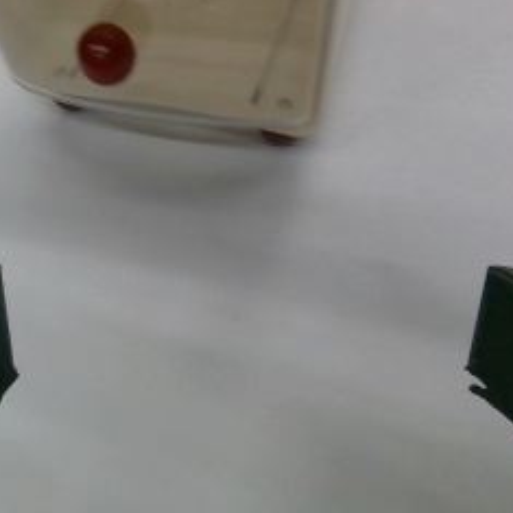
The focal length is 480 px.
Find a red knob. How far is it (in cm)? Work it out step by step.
Position in the image: (105, 53)
Edge pixels: (79, 53), (134, 53)
Size in the image = 134 - 79 = 55 px
Real size: about 2.0 cm
Depth = focal length * real size / size in the image = 480 * 2.0 / 55 = 17.5 cm
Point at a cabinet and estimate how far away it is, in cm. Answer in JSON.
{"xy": [197, 64], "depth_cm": 19.2}
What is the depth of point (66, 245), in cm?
17.4
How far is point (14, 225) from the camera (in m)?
0.181
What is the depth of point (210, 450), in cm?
13.2
